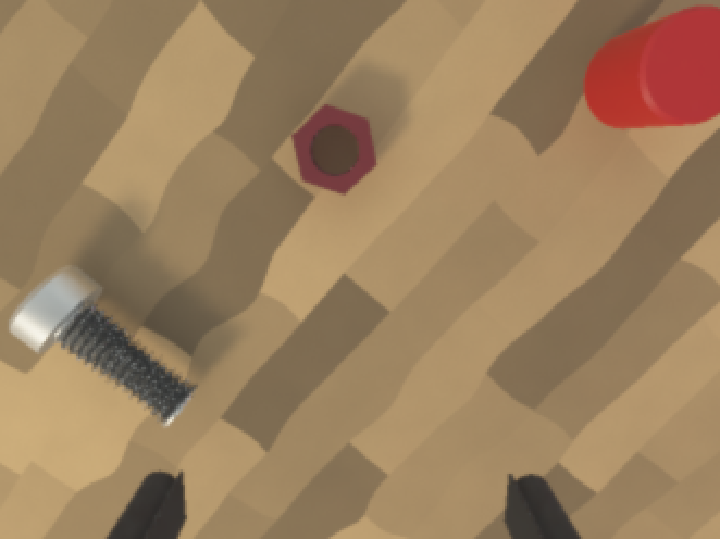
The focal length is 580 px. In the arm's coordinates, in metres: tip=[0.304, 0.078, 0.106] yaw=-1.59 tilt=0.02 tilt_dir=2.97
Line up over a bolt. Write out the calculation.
Bolt: at (96, 340)
Going straight down, the gripper lands at: (349, 298)
Error right in the picture ≈ -0.088 m
Error up in the picture ≈ -0.010 m
Picture right, in the arm's axes = (cos(yaw), sin(yaw)) = (cos(-1.59), sin(-1.59)) = (-0.019, -1.000)
Picture up, in the arm's axes = (-sin(yaw), cos(yaw)) = (1.000, -0.019)
Move = error right · picture right + error up · picture up = -0.088 · (-0.019, -1.000) + (-0.010) · (1.000, -0.019) = (-0.008, 0.088) m
New position = tip + move = (0.304, 0.078) + (-0.008, 0.088) = (0.296, 0.166) m
Length of the move = √((-0.008)² + 0.088²) = 0.088 m
Lined up to begin with (within 0.02 m)? 0.088 ≥ 0.02, so no
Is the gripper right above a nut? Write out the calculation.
Nut: at (305, 155)
Going straight down, the gripper lands at: (349, 298)
Error right in the picture ≈ -0.015 m
Error up in the picture ≈ 0.053 m
Picture right, in the arm's axes = (cos(yaw), sin(yaw)) = (cos(-1.59), sin(-1.59)) = (-0.019, -1.000)
Picture up, in the arm's axes = (-sin(yaw), cos(yaw)) = (1.000, -0.019)
Move = error right · picture right + error up · picture up = -0.015 · (-0.019, -1.000) + 0.053 · (1.000, -0.019) = (0.053, 0.014) m
New position = tip + move = (0.304, 0.078) + (0.053, 0.014) = (0.357, 0.092) m
Length of the move = √(0.053² + 0.014²) = 0.055 m
Lined up (within 0.02 m)? 0.055 ≥ 0.02, so no
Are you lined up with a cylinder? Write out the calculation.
Cylinder: at (671, 70)
Going straight down, the gripper lands at: (349, 298)
Error right in the picture ≈ 0.087 m
Error up in the picture ≈ 0.077 m
Picture right, in the arm's axes = (cos(yaw), sin(yaw)) = (cos(-1.59), sin(-1.59)) = (-0.019, -1.000)
Picture up, in the arm's axes = (-sin(yaw), cos(yaw)) = (1.000, -0.019)
Move = error right · picture right + error up · picture up = 0.087 · (-0.019, -1.000) + 0.077 · (1.000, -0.019) = (0.075, -0.088) m
New position = tip + move = (0.304, 0.078) + (0.075, -0.088) = (0.379, -0.010) m
Length of the move = √(0.075² + (-0.088)²) = 0.116 m
Lined up (within 0.02 m)? 0.116 ≥ 0.02, so no
